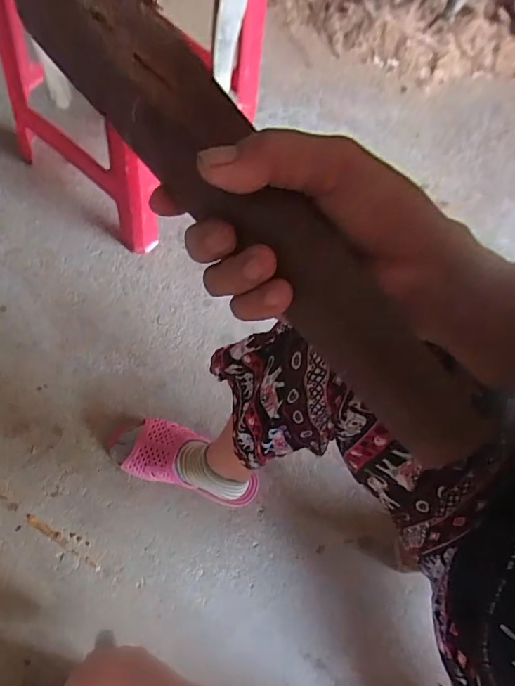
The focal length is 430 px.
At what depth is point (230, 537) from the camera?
2.157ft

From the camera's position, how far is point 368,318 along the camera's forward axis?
215mm

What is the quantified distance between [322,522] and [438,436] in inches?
22.33

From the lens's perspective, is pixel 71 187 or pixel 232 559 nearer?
pixel 232 559

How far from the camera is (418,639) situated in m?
0.64

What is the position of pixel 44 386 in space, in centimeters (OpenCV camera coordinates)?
(-38.1, 8.3, 70.6)

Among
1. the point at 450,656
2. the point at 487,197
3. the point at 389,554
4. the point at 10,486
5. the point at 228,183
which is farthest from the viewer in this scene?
the point at 487,197

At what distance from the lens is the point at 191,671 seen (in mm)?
541

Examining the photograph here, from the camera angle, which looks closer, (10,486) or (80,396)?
(10,486)

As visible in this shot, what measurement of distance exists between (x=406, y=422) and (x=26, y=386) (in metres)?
0.69

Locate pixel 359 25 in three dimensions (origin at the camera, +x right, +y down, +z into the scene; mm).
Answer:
(191, -650, 1197)

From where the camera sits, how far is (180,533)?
2.109 feet

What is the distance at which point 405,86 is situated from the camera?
118.3 centimetres

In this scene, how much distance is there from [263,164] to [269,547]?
2.038 ft

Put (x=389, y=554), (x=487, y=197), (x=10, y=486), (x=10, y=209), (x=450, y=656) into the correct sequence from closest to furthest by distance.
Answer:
(x=450, y=656)
(x=10, y=486)
(x=389, y=554)
(x=10, y=209)
(x=487, y=197)

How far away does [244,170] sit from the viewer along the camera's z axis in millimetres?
200

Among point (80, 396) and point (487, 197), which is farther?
point (487, 197)

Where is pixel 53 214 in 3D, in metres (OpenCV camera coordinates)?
(-0.415, -0.240, 0.873)

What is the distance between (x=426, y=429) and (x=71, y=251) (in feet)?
2.67

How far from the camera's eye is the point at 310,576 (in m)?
0.66

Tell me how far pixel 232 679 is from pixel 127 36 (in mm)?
728

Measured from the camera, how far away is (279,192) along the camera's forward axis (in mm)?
215

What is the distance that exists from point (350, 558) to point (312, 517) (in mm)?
90
